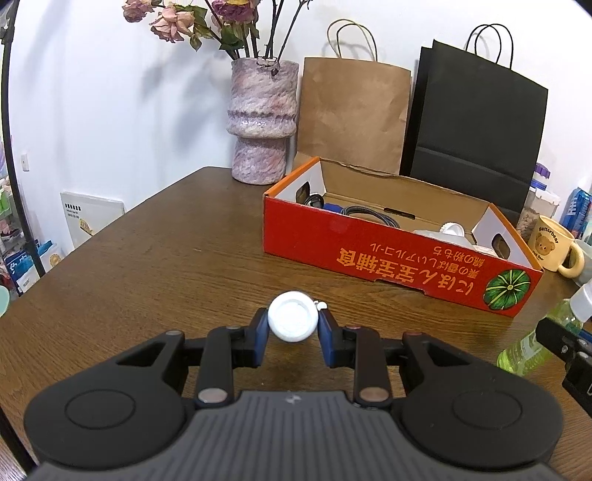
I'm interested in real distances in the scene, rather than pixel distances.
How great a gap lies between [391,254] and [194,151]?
0.570 m

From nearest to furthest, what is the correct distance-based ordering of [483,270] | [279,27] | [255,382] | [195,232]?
1. [255,382]
2. [483,270]
3. [195,232]
4. [279,27]

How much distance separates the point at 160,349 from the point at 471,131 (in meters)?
0.519

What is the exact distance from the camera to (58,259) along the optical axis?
0.977 m

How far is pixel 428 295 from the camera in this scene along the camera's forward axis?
280mm

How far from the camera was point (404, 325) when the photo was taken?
0.243m

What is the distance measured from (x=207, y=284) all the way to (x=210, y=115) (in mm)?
486

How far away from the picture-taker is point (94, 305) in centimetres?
21.8

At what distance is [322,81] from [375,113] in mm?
119

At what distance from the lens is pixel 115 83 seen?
22.64 inches

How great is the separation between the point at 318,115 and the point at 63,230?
4.002 feet

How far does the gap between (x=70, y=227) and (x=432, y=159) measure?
4.283ft

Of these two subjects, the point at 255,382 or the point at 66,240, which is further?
the point at 66,240

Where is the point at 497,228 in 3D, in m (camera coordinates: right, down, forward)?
(0.323, -0.029, 0.353)

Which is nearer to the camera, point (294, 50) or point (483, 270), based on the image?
point (483, 270)

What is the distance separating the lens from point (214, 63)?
517mm

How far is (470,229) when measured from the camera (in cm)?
43.6

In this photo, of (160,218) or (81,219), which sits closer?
(160,218)

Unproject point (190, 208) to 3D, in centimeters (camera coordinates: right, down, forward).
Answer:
(-16.5, -6.0, 41.3)

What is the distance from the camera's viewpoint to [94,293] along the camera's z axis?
230 millimetres

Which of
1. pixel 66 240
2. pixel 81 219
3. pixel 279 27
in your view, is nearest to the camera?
pixel 279 27

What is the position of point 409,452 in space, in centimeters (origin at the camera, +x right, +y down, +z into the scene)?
(2.2, 3.9, 3.9)

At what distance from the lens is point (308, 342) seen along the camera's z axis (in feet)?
0.721
